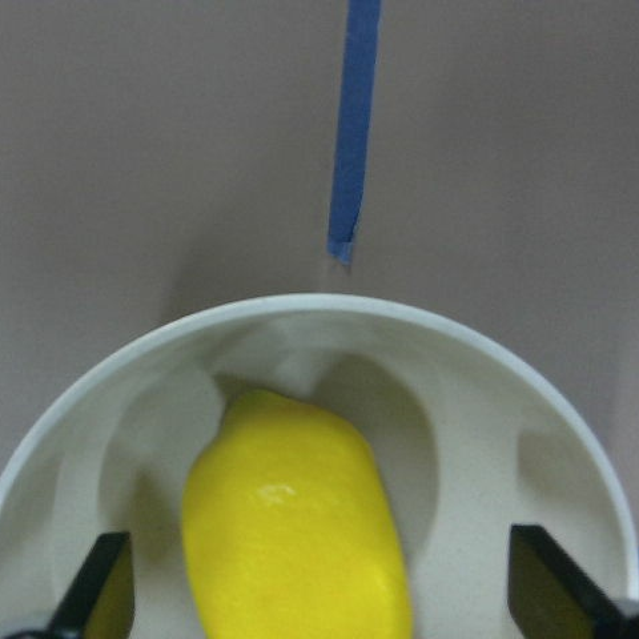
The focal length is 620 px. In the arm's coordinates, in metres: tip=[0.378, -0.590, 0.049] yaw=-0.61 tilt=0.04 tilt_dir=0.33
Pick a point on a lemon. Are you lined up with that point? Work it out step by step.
Lemon: pixel (292, 546)
Going straight down, the gripper lands at: (316, 543)
Offset right in the picture ≈ -0.007 m
Offset up in the picture ≈ 0.003 m
Picture right, in the arm's axes = (cos(yaw), sin(yaw)) = (cos(-0.61), sin(-0.61)) = (0.820, -0.573)
Picture up, in the arm's axes = (-sin(yaw), cos(yaw)) = (0.573, 0.820)
Move = offset right · picture right + offset up · picture up = -0.007 · (0.820, -0.573) + 0.003 · (0.573, 0.820) = (-0.004, 0.006) m
Target = tip + move = (0.378, -0.590) + (-0.004, 0.006) = (0.374, -0.584) m
Length of the move = √((-0.004)² + 0.006²) = 0.007 m
Lined up (within 0.02 m)? 0.007 < 0.02, so yes
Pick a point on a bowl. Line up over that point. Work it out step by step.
Bowl: pixel (124, 442)
Going straight down, the gripper lands at: (316, 543)
Offset right in the picture ≈ -0.056 m
Offset up in the picture ≈ 0.019 m
Picture right, in the arm's axes = (cos(yaw), sin(yaw)) = (cos(-0.61), sin(-0.61)) = (0.820, -0.573)
Picture up, in the arm's axes = (-sin(yaw), cos(yaw)) = (0.573, 0.820)
Move = offset right · picture right + offset up · picture up = -0.056 · (0.820, -0.573) + 0.019 · (0.573, 0.820) = (-0.035, 0.048) m
Target = tip + move = (0.378, -0.590) + (-0.035, 0.048) = (0.343, -0.542) m
Length of the move = √((-0.035)² + 0.048²) = 0.059 m
Lined up before the move (within 0.02 m)? 0.059 ≥ 0.02, so no
